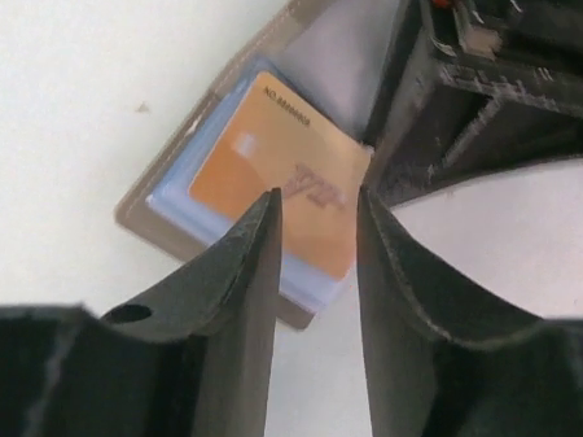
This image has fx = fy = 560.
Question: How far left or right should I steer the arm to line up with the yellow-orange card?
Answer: Left by 1.4 cm

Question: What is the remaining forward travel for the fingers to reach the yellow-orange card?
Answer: 5.2 cm

